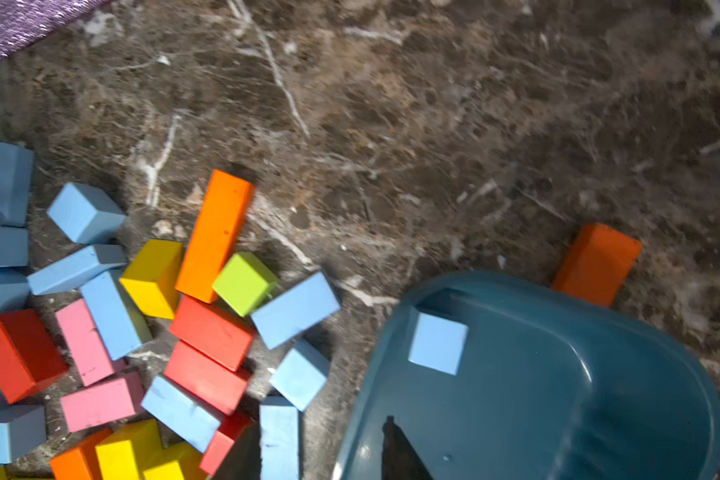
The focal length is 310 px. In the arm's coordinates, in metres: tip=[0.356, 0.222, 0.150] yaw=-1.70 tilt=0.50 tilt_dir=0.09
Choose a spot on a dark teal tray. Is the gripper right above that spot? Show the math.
Dark teal tray: pixel (570, 433)
Spot straight below the gripper: (339, 342)
Offset right in the image ≈ 0.157 m
Offset up in the image ≈ -0.052 m
Image right, in the arm's axes = (cos(yaw), sin(yaw)) = (cos(-1.70), sin(-1.70)) = (-0.129, -0.992)
Image up, in the arm's axes = (-sin(yaw), cos(yaw)) = (0.992, -0.129)
Move = offset right × image right + offset up × image up = 0.157 × (-0.129, -0.992) + (-0.052) × (0.992, -0.129) = (-0.072, -0.149) m
Target = tip + move = (0.356, 0.222) + (-0.072, -0.149) = (0.284, 0.073) m
Distance to move = √((-0.072)² + (-0.149)²) = 0.165 m
Lined up (within 0.02 m)? 0.165 ≥ 0.02, so no
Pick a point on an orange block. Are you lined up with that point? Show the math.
Orange block: pixel (604, 253)
Spot straight below the gripper: (339, 342)
Offset right in the image ≈ 0.168 m
Offset up in the image ≈ 0.061 m
Image right, in the arm's axes = (cos(yaw), sin(yaw)) = (cos(-1.70), sin(-1.70)) = (-0.129, -0.992)
Image up, in the arm's axes = (-sin(yaw), cos(yaw)) = (0.992, -0.129)
Move = offset right × image right + offset up × image up = 0.168 × (-0.129, -0.992) + 0.061 × (0.992, -0.129) = (0.039, -0.175) m
Target = tip + move = (0.356, 0.222) + (0.039, -0.175) = (0.395, 0.047) m
Distance to move = √(0.039² + (-0.175)²) = 0.179 m
Lined up (within 0.02 m)? 0.179 ≥ 0.02, so no
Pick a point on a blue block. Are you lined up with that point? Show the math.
Blue block: pixel (84, 211)
Spot straight below the gripper: (339, 342)
Offset right in the image ≈ -0.183 m
Offset up in the image ≈ 0.090 m
Image right, in the arm's axes = (cos(yaw), sin(yaw)) = (cos(-1.70), sin(-1.70)) = (-0.129, -0.992)
Image up, in the arm's axes = (-sin(yaw), cos(yaw)) = (0.992, -0.129)
Move = offset right × image right + offset up × image up = -0.183 × (-0.129, -0.992) + 0.090 × (0.992, -0.129) = (0.113, 0.170) m
Target = tip + move = (0.356, 0.222) + (0.113, 0.170) = (0.469, 0.392) m
Distance to move = √(0.113² + 0.170²) = 0.204 m
Lined up (within 0.02 m)? 0.204 ≥ 0.02, so no
